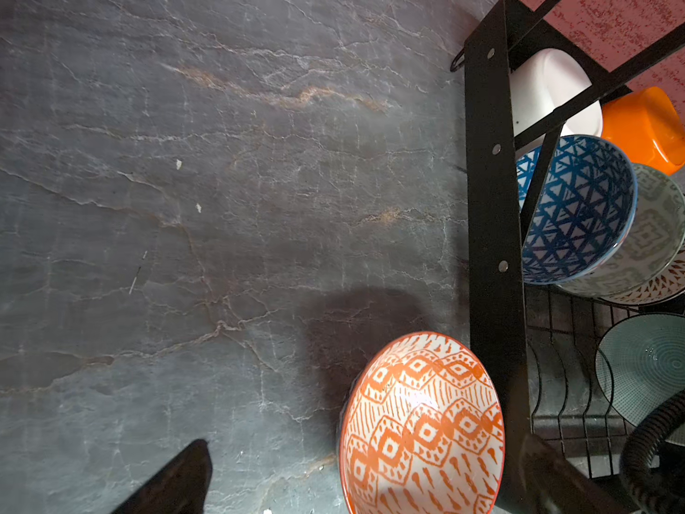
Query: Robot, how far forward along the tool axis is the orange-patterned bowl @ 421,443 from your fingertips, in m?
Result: 0.089 metres
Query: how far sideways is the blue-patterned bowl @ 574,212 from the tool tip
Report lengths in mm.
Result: 193 millimetres to the right
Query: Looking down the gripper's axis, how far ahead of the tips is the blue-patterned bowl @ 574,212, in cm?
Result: 21.4 centimetres
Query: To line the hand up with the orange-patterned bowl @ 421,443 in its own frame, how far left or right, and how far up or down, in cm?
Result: 4.1 centimetres to the right; 11.3 centimetres down
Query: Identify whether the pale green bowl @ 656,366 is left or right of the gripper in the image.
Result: Right
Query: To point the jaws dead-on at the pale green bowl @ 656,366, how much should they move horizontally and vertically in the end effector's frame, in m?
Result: 0.293 metres to the right; 0.128 metres down
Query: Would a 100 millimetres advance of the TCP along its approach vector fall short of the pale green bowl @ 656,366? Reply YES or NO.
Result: YES
